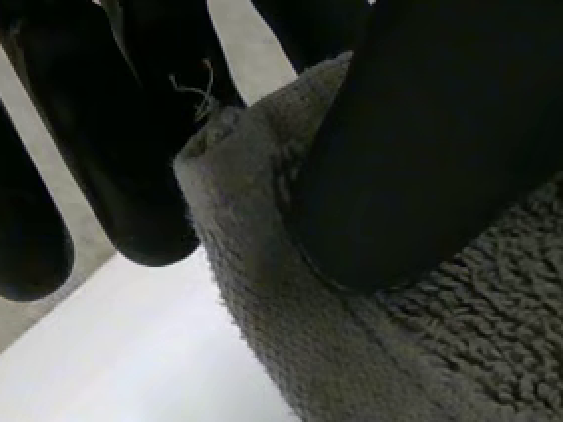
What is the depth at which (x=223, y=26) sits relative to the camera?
1.644 feet

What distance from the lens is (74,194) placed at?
49.2 centimetres

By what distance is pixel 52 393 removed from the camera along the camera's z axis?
0.371m

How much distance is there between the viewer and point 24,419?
368mm
